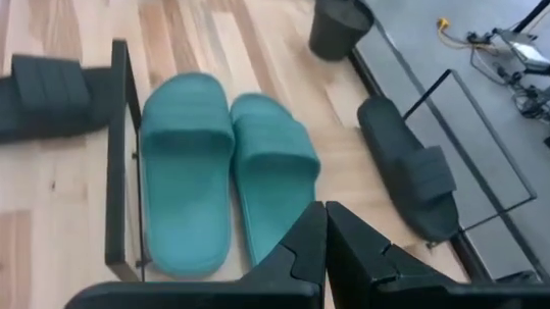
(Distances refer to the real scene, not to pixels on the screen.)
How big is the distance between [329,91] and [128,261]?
1.624ft

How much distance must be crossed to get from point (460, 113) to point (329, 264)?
2.565 metres

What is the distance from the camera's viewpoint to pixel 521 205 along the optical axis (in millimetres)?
1913

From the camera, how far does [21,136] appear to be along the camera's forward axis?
0.397 metres

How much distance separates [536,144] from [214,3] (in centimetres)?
265.7

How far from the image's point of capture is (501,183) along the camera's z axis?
1982 mm

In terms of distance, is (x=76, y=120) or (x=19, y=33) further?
(x=19, y=33)

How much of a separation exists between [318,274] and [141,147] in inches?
12.99

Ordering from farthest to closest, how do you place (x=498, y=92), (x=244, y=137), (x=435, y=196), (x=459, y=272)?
(x=498, y=92) > (x=459, y=272) > (x=435, y=196) > (x=244, y=137)

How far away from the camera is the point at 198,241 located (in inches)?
13.01

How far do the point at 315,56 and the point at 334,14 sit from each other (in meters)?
0.090

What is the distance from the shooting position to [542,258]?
5.665 ft

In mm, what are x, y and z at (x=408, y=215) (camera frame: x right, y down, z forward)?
(181, 83, 438)

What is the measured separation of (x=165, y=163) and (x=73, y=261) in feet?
0.453

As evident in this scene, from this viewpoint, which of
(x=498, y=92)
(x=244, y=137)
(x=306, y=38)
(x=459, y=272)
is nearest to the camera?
(x=244, y=137)

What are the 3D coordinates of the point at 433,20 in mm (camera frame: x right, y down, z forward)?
(1461, -1233, 2971)

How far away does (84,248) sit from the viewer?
364 millimetres

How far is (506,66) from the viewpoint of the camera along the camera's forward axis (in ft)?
9.412

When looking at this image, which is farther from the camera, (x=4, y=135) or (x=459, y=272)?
(x=459, y=272)

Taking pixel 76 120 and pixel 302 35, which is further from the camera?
pixel 302 35

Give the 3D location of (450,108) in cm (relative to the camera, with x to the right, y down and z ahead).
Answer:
(124.1, -32.4, 226.8)

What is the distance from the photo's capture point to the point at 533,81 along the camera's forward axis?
9.355 feet

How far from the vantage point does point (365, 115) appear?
1.647 ft
